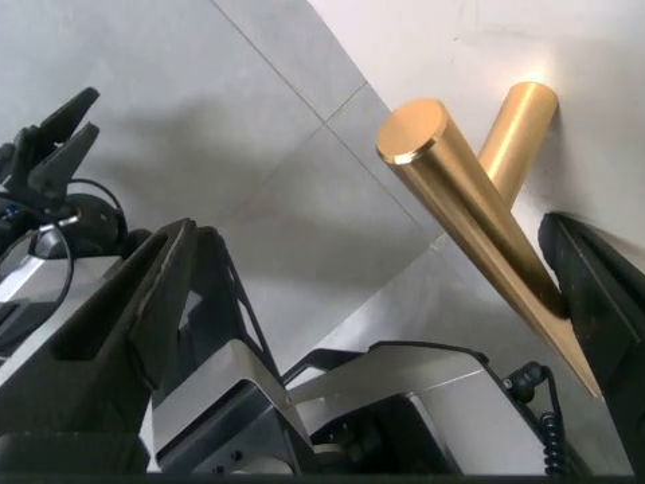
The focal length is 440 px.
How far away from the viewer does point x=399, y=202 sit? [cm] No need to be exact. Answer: 77 centimetres
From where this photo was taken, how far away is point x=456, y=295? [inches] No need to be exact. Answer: 33 inches
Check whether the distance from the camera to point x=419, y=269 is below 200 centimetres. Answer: yes
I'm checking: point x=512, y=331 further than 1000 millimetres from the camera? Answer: no
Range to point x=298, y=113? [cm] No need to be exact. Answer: 61 centimetres
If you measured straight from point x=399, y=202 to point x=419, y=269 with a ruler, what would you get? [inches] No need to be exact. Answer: 8 inches
